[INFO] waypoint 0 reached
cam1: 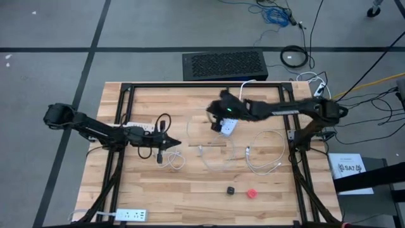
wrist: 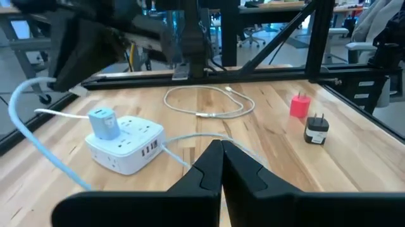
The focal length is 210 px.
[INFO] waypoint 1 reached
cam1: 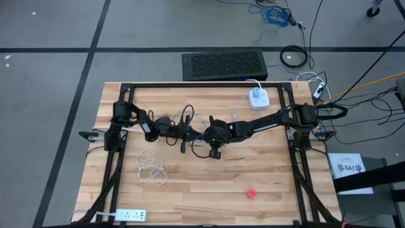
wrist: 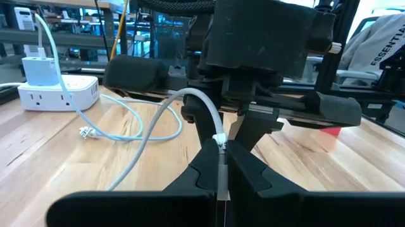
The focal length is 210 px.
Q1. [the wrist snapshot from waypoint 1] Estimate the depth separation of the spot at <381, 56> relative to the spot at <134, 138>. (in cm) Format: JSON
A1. {"answer_cm": 91.7}

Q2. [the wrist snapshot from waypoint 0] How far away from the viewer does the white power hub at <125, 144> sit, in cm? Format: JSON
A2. {"answer_cm": 31.6}

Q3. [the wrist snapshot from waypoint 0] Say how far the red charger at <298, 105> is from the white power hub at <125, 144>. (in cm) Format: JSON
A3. {"answer_cm": 36.1}

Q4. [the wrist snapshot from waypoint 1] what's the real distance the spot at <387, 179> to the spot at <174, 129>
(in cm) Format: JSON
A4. {"answer_cm": 28.6}

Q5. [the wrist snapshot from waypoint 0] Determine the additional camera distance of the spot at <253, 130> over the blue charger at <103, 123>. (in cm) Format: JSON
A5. {"answer_cm": 11.1}

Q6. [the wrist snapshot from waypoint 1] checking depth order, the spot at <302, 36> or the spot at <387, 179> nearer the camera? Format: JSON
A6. {"answer": "spot at <302, 36>"}

